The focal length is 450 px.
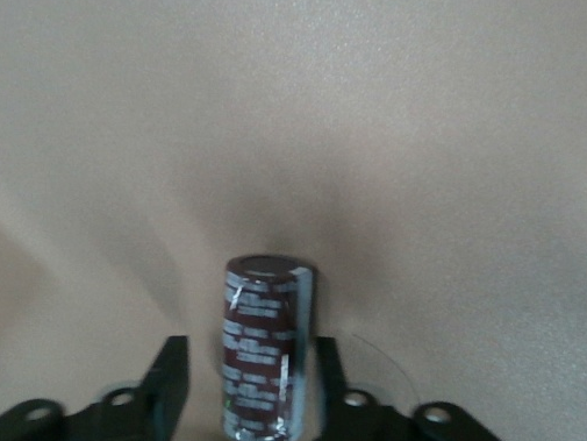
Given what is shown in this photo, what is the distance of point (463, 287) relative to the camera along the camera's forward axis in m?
0.159

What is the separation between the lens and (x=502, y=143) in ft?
0.486

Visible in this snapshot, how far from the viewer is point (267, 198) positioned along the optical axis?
0.165 m

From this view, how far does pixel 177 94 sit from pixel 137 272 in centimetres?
7.3

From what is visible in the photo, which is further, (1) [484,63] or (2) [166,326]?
(2) [166,326]

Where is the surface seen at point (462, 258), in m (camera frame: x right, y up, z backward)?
(0.058, -0.013, -0.158)

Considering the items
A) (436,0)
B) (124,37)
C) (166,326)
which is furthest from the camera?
(166,326)

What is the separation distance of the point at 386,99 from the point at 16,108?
146 millimetres

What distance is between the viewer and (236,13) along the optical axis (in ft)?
0.507

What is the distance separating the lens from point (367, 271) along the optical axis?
0.164 m

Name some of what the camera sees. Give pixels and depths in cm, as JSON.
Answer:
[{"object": "cylindrical capacitor", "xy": [264, 349], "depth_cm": 14.7}]

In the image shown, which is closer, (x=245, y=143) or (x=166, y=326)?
(x=245, y=143)

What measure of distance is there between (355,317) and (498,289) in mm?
50

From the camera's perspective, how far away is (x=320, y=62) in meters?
0.153

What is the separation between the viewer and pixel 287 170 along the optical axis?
0.162 meters

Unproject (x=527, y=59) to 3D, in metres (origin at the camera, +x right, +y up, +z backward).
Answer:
(0.074, 0.051, -0.142)

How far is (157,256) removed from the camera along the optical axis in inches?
7.00

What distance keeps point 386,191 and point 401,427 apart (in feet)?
0.247
